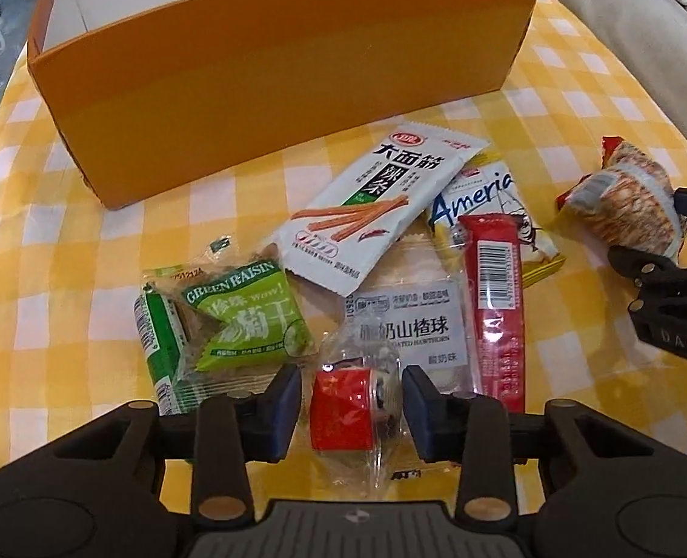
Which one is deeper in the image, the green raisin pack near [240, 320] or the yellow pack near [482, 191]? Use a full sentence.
When the yellow pack near [482, 191] and the green raisin pack near [240, 320] are compared by camera distance, the farther is the yellow pack.

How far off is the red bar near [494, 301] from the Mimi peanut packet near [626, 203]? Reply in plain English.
Straight-line distance, the Mimi peanut packet near [626, 203] to the red bar near [494, 301]: 9.5 centimetres.

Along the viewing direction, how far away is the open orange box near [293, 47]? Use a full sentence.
The range from the camera to the open orange box near [293, 47] is 20.3 centimetres.

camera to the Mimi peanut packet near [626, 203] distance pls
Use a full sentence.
The Mimi peanut packet near [626, 203] has a depth from the camera of 20.5 centimetres.

